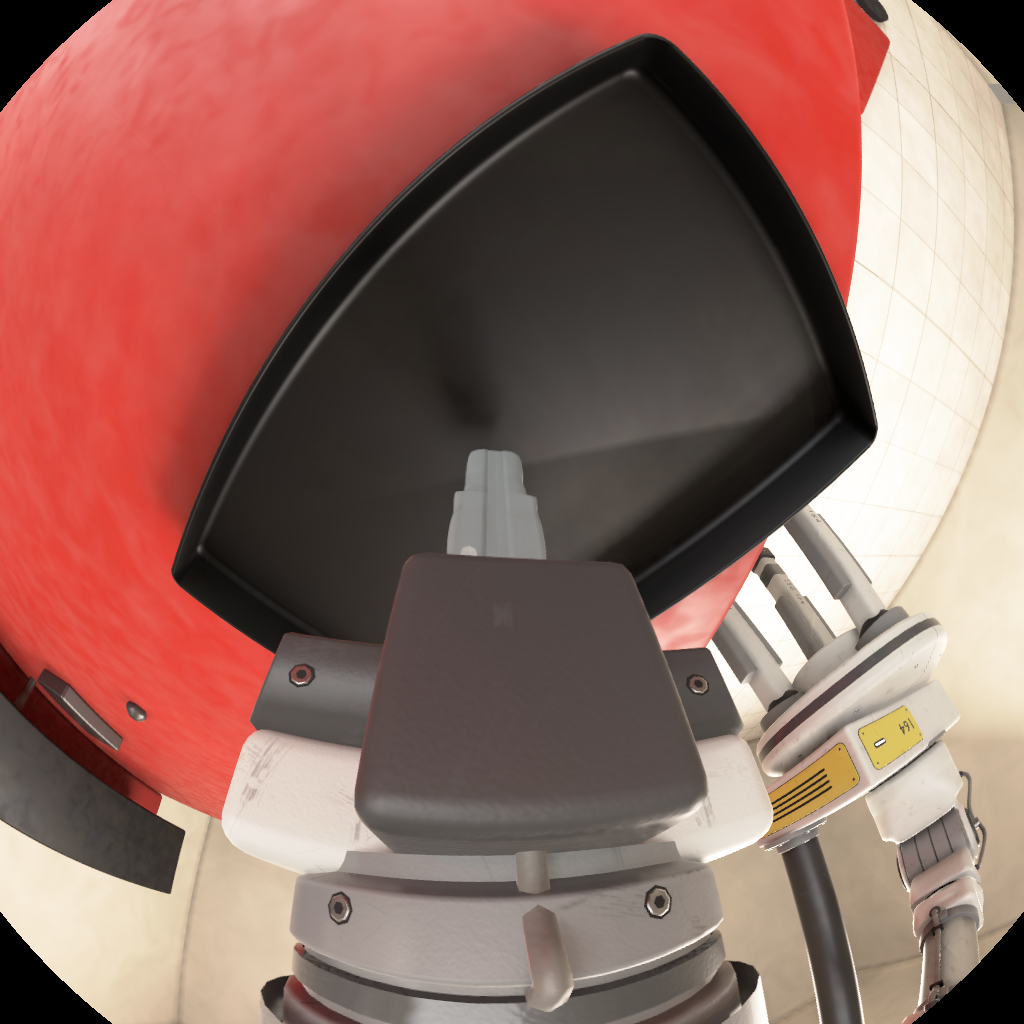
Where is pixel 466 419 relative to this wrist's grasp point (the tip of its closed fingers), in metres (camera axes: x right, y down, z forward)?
(-0.012, -0.022, 0.002)

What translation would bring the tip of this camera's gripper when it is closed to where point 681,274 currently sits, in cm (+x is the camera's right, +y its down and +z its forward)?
(8.1, -8.3, -3.2)

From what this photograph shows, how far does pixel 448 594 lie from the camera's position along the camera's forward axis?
0.044 metres

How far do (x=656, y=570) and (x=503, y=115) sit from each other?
23.0 cm

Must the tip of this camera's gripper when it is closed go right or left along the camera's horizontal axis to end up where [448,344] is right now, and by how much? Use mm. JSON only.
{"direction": "left", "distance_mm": 18}

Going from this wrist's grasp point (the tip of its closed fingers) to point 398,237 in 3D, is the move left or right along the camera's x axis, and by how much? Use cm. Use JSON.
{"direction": "left", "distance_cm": 3.6}

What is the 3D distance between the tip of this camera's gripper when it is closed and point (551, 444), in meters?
0.031

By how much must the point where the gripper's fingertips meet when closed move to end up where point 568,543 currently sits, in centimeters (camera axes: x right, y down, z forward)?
(3.8, 3.6, 4.1)

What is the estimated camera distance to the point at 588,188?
11.6 centimetres

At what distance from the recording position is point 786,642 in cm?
176.6

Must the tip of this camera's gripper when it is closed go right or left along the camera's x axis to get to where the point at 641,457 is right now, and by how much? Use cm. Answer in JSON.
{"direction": "right", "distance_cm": 7.1}

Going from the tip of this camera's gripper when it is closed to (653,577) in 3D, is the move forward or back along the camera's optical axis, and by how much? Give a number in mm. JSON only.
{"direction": "forward", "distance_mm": 49}

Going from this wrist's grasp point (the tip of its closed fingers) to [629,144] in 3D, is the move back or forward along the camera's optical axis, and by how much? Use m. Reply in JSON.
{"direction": "back", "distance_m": 0.063}

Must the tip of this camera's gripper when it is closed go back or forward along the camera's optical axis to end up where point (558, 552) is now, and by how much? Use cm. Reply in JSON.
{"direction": "forward", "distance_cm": 4.4}

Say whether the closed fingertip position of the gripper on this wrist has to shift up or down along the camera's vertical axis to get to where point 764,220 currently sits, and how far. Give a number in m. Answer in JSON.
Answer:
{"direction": "up", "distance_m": 0.110}

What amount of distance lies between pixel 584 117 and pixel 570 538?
204 mm

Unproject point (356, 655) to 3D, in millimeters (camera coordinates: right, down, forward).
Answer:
(-26, 24, 59)

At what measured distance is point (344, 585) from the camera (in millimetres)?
219

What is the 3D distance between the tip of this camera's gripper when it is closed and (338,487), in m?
0.081

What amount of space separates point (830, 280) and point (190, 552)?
0.368 metres
